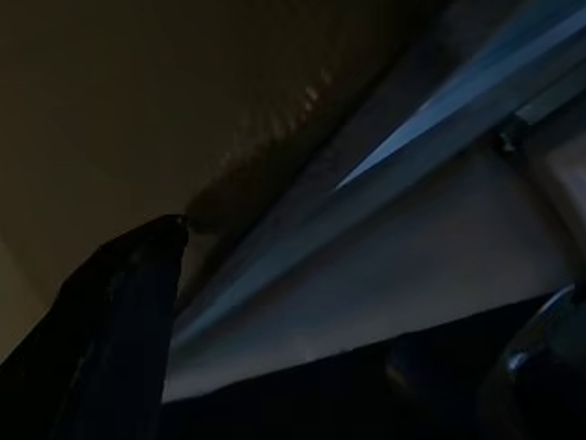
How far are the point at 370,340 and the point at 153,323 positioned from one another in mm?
649

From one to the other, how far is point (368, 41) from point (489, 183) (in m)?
0.762

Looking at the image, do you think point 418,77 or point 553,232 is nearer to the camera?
point 418,77

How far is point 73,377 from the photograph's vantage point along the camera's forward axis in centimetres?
7.8

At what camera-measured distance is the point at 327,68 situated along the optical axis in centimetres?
9.6

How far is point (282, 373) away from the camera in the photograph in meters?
0.699

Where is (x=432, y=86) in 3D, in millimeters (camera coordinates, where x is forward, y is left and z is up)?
(95, -18, 18)

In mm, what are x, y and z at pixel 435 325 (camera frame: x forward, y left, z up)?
(755, -147, -106)

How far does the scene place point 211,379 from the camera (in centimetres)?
67.8

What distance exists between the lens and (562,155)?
0.751 m

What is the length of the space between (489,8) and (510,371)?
0.409m

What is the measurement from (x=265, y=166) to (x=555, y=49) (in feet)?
1.570

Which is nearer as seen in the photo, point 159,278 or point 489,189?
point 159,278

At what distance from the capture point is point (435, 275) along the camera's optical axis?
0.775 meters

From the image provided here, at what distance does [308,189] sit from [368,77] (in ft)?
0.085

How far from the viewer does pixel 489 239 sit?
0.801 m

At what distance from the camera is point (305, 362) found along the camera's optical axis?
70.9cm

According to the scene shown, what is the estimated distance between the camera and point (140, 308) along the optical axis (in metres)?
0.096

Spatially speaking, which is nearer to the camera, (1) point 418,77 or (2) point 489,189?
(1) point 418,77

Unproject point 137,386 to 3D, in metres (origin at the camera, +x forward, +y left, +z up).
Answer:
(0.093, 0.018, -0.020)
